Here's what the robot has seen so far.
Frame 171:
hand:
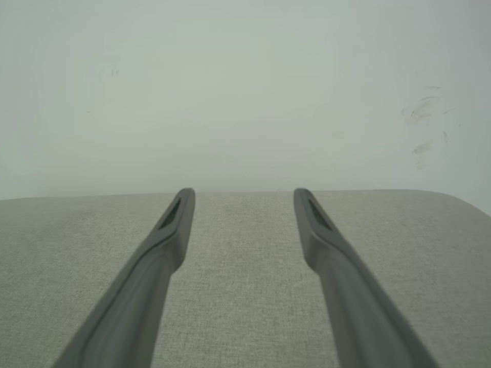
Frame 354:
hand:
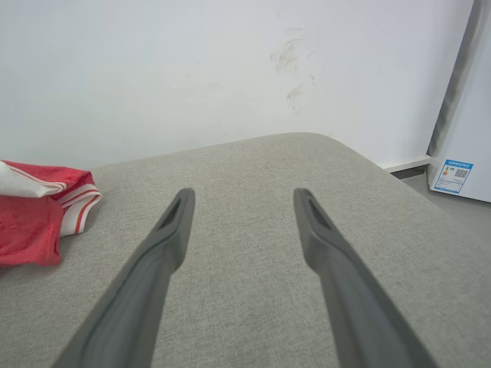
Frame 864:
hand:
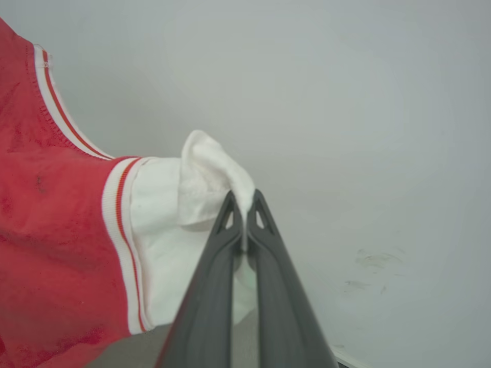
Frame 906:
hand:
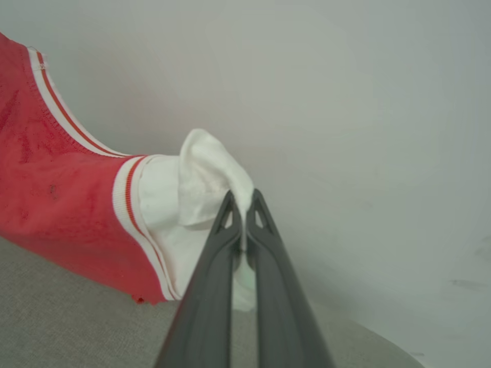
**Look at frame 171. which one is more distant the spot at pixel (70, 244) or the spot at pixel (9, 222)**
The spot at pixel (9, 222) is the farther one.

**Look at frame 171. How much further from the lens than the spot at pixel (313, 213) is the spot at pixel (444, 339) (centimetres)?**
Approximately 11.9 cm.

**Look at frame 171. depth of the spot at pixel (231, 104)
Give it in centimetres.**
About 61.4 cm.

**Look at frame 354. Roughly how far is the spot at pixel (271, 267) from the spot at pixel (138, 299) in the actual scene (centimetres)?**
It comes to 17.2 cm.

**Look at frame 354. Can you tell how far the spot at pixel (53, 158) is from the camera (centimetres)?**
The depth is 56.3 cm.

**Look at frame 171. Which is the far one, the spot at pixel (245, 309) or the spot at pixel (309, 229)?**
the spot at pixel (245, 309)

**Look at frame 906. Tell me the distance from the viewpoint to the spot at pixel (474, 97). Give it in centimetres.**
Estimated at 25.6 cm.

